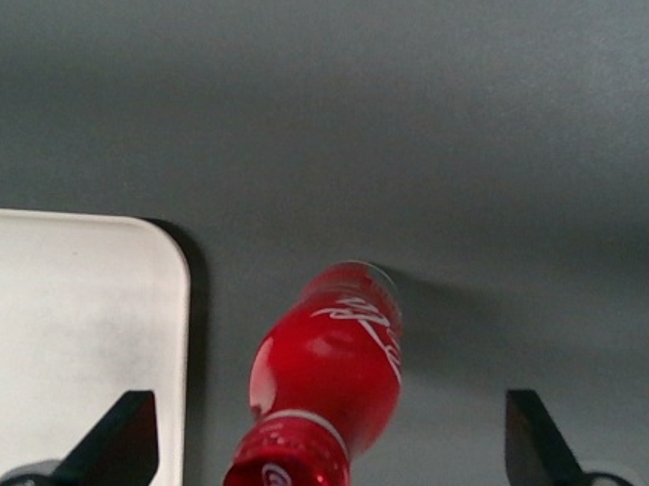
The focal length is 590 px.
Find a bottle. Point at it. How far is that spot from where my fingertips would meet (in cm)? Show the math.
Where the fingertips would meet: pixel (324, 401), depth ≈ 15.5 cm
Bottle: pixel (326, 382), depth ≈ 16.6 cm
Forward = object depth − fingertip depth = 16.6 − 15.5 = 1.1 cm
Right of the fingertips ≈ 0.0 cm
Down from the fingertips ≈ -0.2 cm
Total distance = √(forward² + right² + down²) = √(1.1² + 0.0² + (-0.2)²) = 1.1 cm
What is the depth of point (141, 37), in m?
0.309
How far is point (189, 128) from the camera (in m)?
0.310
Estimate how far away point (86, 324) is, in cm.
31.7
